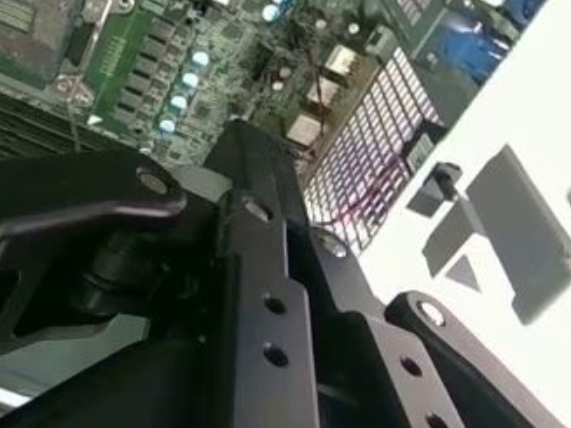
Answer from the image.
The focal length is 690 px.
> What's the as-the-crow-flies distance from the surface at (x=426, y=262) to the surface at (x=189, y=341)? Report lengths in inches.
Estimated: 13.0 inches.
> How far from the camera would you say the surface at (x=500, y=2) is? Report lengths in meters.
Around 0.227 meters.
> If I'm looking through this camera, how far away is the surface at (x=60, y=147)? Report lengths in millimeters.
About 365 millimeters.
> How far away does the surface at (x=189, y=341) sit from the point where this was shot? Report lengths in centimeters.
Maybe 9.3 centimeters.
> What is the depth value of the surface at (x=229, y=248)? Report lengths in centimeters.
10.5 centimeters from the camera.
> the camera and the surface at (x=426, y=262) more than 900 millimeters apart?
no
